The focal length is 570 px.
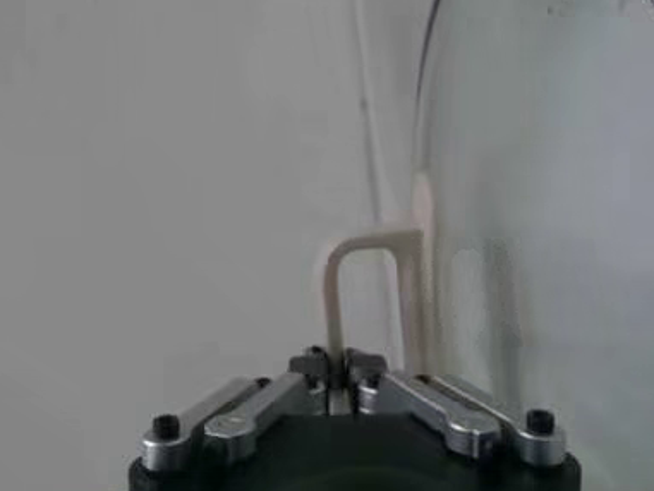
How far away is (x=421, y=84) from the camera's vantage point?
0.333 meters

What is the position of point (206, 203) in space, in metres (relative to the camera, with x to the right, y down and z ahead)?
(-0.132, -0.046, 0.611)

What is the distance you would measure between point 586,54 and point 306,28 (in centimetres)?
48.9

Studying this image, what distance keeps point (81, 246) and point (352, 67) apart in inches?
13.93

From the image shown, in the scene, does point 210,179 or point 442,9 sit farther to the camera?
point 210,179

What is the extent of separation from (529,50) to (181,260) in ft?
1.618

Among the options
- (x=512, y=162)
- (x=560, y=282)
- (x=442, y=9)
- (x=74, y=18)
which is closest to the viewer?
(x=560, y=282)

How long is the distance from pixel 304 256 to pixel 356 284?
6.4cm

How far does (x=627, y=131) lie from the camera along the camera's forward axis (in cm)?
13.7

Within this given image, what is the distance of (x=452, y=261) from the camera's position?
308mm

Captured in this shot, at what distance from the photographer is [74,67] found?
0.592 metres

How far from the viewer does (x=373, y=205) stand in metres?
0.614

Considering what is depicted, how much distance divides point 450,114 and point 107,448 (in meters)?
0.556

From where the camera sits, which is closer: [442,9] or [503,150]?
[503,150]

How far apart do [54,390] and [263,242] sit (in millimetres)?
289

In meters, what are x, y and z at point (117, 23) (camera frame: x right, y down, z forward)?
(-0.226, -0.239, 0.590)

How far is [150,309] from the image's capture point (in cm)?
61.9

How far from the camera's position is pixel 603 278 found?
0.161 metres

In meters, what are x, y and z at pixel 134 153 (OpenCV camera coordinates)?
(-0.210, -0.100, 0.604)

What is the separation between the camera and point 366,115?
604 millimetres

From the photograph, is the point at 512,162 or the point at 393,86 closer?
the point at 512,162

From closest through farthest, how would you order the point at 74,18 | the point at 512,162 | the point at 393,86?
the point at 512,162 → the point at 393,86 → the point at 74,18

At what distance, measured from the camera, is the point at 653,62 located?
0.407 feet
